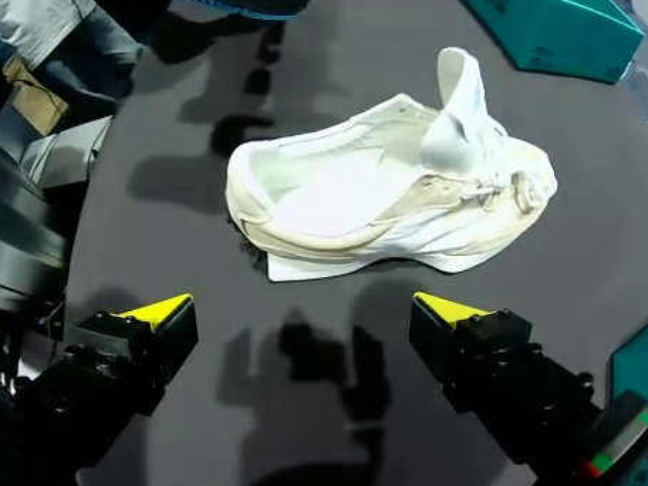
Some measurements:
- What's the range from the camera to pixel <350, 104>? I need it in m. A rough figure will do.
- 0.31 metres
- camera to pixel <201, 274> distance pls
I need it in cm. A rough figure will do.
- 26 centimetres
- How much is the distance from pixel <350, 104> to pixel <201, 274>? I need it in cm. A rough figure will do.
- 24 centimetres
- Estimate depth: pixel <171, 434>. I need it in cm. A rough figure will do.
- 21 centimetres
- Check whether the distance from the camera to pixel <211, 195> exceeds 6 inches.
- Yes
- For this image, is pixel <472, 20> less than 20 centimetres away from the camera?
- No
